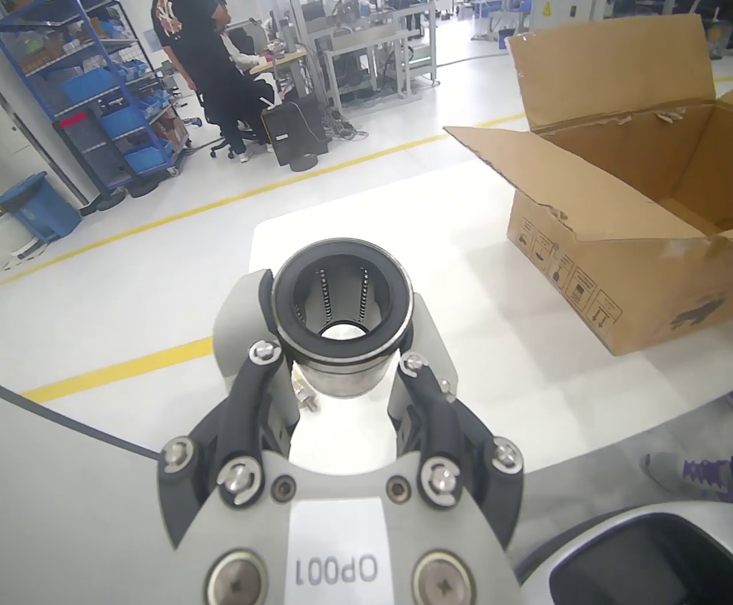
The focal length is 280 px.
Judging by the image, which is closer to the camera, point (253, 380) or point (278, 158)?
point (253, 380)

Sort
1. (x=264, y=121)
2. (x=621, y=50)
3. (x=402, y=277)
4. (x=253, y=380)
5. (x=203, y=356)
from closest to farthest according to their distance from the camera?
(x=253, y=380) < (x=402, y=277) < (x=621, y=50) < (x=203, y=356) < (x=264, y=121)

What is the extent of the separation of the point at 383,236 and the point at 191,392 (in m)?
1.05

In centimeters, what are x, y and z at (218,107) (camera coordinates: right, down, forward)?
(-126.4, -185.1, 257.4)

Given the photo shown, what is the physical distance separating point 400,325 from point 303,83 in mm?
3248

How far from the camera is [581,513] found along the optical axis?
24.67 inches

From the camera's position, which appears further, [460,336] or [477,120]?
[477,120]

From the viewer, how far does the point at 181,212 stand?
2.32 m

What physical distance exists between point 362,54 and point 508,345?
14.192ft

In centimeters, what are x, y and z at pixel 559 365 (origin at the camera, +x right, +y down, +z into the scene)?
(23.4, 7.5, 29.4)

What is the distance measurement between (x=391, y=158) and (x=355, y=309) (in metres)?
2.35

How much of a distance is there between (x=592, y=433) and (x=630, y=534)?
424mm

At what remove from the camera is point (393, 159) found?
2.17m

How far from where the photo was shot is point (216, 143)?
3.55 meters

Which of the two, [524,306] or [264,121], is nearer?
[524,306]

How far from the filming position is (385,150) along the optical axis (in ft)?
7.56

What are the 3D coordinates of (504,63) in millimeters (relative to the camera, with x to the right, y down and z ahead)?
(2147, -3220, 3530)

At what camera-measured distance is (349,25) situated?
2.90 meters

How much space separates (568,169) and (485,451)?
0.28 metres

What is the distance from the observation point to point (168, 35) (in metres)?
2.03

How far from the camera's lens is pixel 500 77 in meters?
3.14

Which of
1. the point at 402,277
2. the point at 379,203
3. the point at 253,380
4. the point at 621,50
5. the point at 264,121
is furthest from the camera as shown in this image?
the point at 264,121

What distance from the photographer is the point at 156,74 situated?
309.0cm
